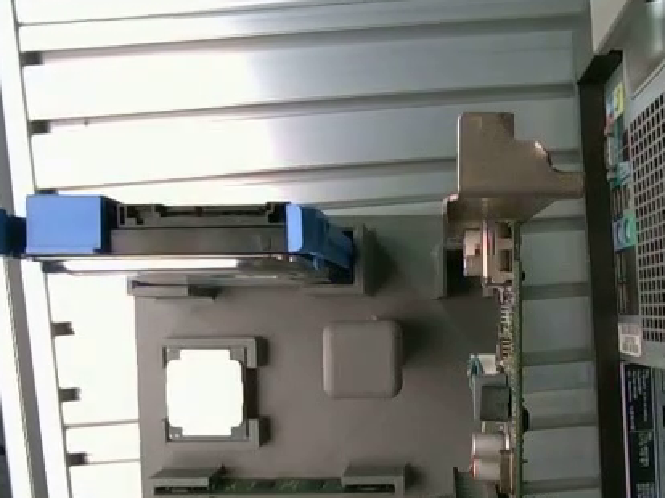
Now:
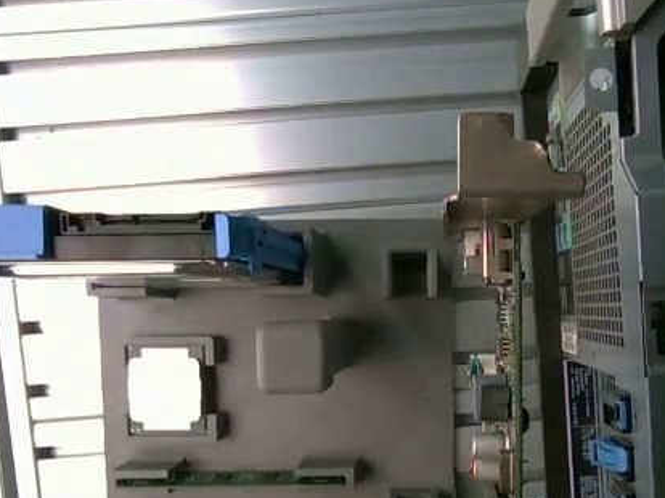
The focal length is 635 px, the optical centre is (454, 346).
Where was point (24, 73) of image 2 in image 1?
[57, 63]
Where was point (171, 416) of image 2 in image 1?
[210, 422]
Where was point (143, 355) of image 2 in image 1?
[182, 358]
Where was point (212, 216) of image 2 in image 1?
[282, 207]
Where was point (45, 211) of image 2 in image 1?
[102, 201]
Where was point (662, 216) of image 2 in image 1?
out of view
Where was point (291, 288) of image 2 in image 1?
[340, 287]
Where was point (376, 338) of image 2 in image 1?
[425, 339]
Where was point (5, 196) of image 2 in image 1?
[38, 191]
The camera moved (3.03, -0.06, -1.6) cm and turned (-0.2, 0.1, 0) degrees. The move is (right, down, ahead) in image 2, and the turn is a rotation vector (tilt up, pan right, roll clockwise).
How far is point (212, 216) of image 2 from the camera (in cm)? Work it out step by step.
Match in image 1: (282, 207)
Lens distortion: small
Without the rotation = (282, 207) rotated by (0.2, -0.1, 0) degrees = (281, 205)
Parallax in x = 281 - 212 = 69 px
Pixels from centre = 281 - 454 = -173 px
Depth = (focal length · move right - pixels from centre · move ahead) / parallax = (635 · 3.03 - (-173) · (-1.6)) / 69 = (1924.05 - 276.8) / 69 = 1647.25 / 69 = 23.9 cm
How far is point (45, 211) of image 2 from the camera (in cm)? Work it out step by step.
Match in image 1: (102, 201)
Lens distortion: small
Without the rotation = (102, 201) rotated by (0.2, -0.1, 0) degrees = (100, 199)
Parallax in x = 100 - 45 = 55 px
Pixels from centre = 100 - 454 = -354 px
Depth = (focal length · move right - pixels from centre · move ahead) / parallax = (635 · 3.03 - (-354) · (-1.6)) / 55 = (1924.05 - 566.4) / 55 = 1357.65 / 55 = 24.7 cm
